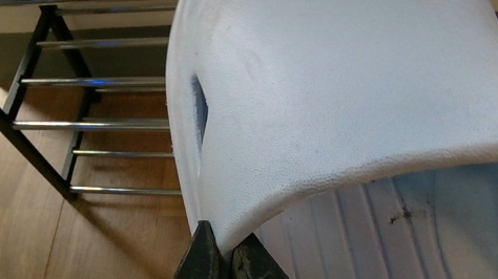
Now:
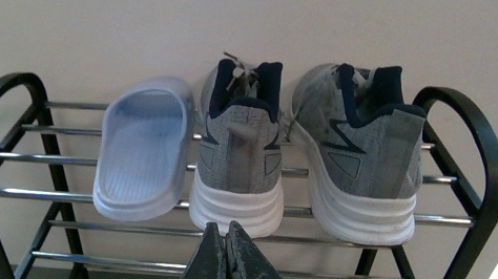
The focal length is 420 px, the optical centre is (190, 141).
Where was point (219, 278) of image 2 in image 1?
on the gripper
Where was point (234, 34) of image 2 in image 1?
out of view
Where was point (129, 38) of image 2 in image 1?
out of view
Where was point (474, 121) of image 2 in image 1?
out of view
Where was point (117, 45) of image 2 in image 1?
out of view
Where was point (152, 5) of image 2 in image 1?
out of view
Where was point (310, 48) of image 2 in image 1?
out of view
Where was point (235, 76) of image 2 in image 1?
out of view
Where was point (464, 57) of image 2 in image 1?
out of view
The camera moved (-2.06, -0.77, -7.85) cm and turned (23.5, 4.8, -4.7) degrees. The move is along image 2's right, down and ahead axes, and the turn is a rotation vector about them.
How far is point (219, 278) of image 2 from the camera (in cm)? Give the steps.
Match in image 1: it moves with the camera, so can't triangulate
Depth ≈ 7.8 cm
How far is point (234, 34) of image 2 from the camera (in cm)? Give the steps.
Match in image 1: out of view, so can't triangulate
Depth ≈ 49.7 cm
